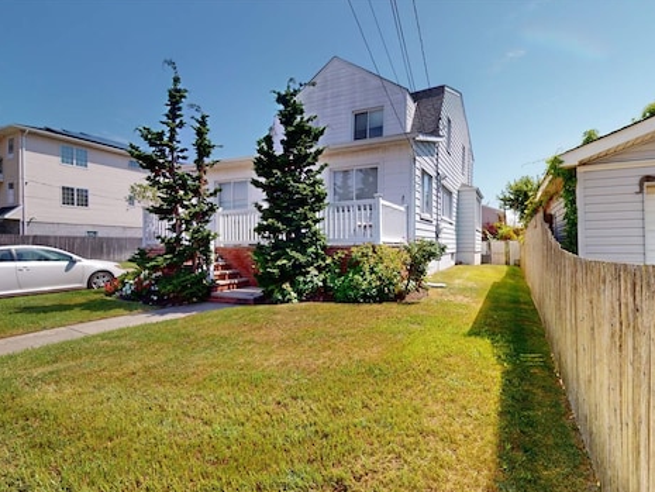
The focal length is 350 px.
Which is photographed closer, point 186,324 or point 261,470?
point 261,470

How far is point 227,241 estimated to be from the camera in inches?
434

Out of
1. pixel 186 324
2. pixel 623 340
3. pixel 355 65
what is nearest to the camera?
pixel 623 340

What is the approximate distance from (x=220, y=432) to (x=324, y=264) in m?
6.17

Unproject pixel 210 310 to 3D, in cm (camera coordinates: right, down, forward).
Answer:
(-248, 140, 773)

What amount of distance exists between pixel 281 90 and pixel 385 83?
6.04 meters

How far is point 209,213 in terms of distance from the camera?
31.1 feet

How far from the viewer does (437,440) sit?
254 centimetres

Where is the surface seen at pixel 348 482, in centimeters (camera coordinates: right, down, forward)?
(14, 148, 218)

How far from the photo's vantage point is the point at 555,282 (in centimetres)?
406

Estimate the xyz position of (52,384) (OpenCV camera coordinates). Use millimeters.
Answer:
(-2945, 1492, 3998)

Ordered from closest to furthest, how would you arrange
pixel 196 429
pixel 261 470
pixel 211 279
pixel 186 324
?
pixel 261 470 < pixel 196 429 < pixel 186 324 < pixel 211 279

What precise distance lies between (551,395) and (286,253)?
6.13 meters

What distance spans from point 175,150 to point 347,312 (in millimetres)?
6030

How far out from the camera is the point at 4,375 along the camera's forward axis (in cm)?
435

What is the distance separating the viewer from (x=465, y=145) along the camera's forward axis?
19026 mm

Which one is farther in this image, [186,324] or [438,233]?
[438,233]

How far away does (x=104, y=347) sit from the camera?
5.25m

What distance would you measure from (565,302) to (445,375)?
1.41 m

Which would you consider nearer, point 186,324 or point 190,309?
point 186,324

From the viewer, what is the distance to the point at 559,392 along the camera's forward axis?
3292mm

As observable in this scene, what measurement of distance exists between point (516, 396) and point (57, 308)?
30.7ft

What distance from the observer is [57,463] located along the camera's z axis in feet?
8.51
